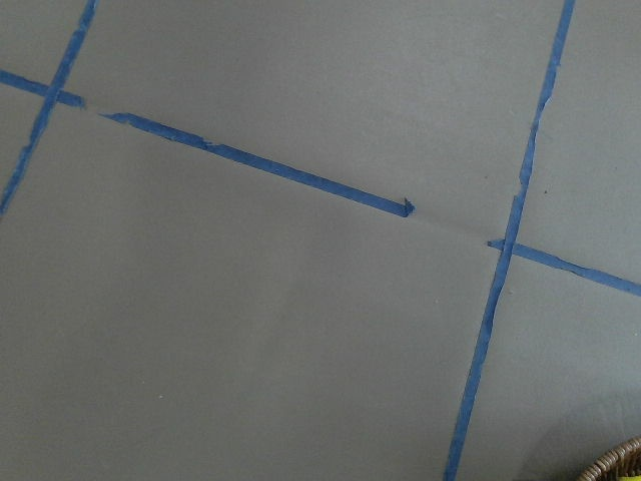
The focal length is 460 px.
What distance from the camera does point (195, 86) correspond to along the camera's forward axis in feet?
1.262

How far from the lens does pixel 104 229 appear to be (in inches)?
14.24

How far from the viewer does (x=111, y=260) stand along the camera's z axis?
359 millimetres

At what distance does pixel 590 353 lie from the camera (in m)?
0.387

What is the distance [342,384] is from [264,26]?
1.003ft

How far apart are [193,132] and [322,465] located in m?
0.282

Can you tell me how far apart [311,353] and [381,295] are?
7.2 centimetres

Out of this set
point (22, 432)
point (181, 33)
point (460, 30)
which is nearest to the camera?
point (22, 432)

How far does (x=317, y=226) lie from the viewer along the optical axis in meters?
0.379

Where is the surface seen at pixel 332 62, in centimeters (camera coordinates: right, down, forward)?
(0.9, -15.2, 39.9)

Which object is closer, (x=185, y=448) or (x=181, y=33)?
(x=185, y=448)

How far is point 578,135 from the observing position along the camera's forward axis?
41.3 centimetres

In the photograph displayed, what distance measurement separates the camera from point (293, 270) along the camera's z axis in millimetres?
372

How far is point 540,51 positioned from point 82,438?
0.499 m

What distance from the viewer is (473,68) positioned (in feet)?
1.351

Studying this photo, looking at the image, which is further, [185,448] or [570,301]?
[570,301]

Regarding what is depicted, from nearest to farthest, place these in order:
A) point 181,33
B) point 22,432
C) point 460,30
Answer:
point 22,432, point 181,33, point 460,30

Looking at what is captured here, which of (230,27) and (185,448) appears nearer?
(185,448)

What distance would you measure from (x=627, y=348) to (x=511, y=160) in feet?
0.613

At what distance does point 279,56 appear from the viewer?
1.297 ft

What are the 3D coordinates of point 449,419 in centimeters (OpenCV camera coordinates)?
(10.1, 14.4, 36.9)

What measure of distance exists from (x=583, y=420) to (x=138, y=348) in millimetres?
361

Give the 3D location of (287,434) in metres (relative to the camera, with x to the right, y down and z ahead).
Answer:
(-0.026, 0.150, 0.356)
